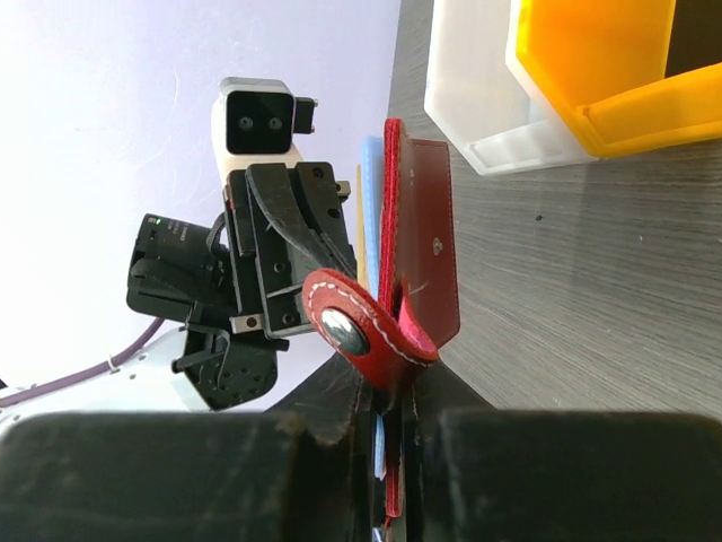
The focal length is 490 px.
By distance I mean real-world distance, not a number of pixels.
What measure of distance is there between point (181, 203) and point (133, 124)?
0.12 m

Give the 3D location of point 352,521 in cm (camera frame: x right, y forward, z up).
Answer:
(-0.1, 6.1, -3.1)

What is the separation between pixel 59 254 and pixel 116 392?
424mm

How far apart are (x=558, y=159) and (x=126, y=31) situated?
65.0 cm

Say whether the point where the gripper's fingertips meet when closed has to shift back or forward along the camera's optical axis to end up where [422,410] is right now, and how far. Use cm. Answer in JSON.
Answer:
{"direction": "back", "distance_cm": 7.3}

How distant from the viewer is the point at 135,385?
0.39m

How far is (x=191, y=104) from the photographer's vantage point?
71.4 centimetres

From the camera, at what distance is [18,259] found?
712 millimetres

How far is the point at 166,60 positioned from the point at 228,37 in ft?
0.30

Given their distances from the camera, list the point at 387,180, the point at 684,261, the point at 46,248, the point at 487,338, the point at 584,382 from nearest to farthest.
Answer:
the point at 387,180, the point at 684,261, the point at 584,382, the point at 487,338, the point at 46,248

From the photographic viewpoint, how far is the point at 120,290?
29.44 inches

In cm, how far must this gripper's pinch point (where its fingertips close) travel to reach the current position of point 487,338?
25.2

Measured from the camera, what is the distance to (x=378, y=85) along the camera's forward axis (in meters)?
0.76

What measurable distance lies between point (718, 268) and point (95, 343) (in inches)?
31.25

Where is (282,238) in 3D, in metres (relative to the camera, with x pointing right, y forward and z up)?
(-0.044, 0.283, 0.018)

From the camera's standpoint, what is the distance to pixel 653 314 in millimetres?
226

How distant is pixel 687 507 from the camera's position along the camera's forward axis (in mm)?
29

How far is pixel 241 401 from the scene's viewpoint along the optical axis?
39.2cm

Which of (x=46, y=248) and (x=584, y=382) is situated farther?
(x=46, y=248)

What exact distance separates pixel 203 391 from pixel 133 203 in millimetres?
440

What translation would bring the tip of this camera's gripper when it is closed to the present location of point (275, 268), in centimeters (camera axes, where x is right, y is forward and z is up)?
(-5.6, 12.9, 1.9)

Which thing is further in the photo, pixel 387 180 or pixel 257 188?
pixel 257 188

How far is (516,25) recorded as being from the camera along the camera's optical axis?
218mm

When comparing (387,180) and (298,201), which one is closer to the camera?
(387,180)

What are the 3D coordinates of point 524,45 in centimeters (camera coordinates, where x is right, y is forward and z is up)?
(7.3, 21.2, 10.0)

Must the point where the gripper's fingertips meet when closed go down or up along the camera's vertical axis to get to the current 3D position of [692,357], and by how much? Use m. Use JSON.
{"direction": "down", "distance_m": 0.021}

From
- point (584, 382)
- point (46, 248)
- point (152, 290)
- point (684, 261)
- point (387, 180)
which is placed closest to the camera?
point (387, 180)
